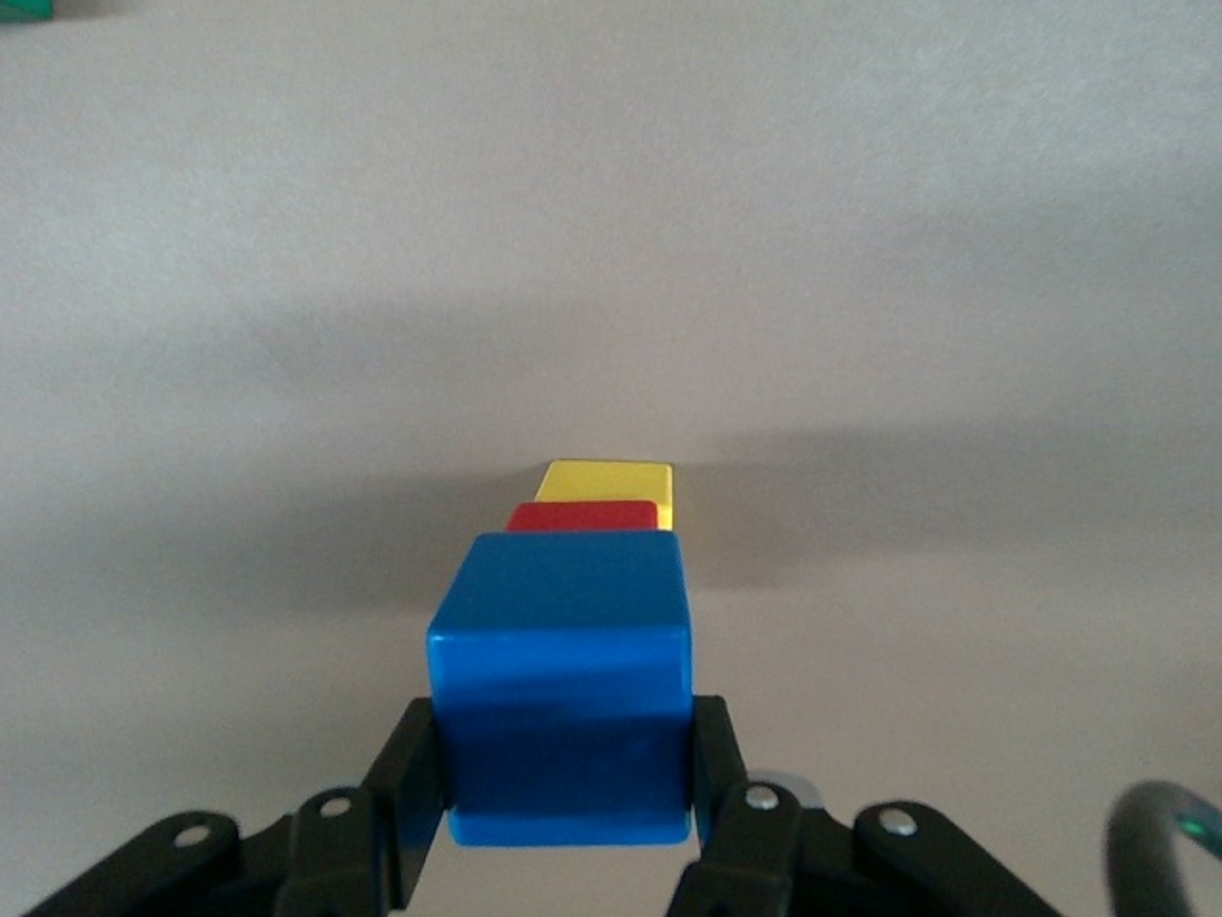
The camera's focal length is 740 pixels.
(1) the blue block at <562, 629> how wide
Solution: approx. 4.9 centimeters
(2) Estimate how far from the lens the red block at <600, 514> is.
Solution: approx. 24.1 centimeters
(3) Which is farther out, the small matte bright yellow cube at <575, 478> or the blue block at <562, 629>?
Solution: the small matte bright yellow cube
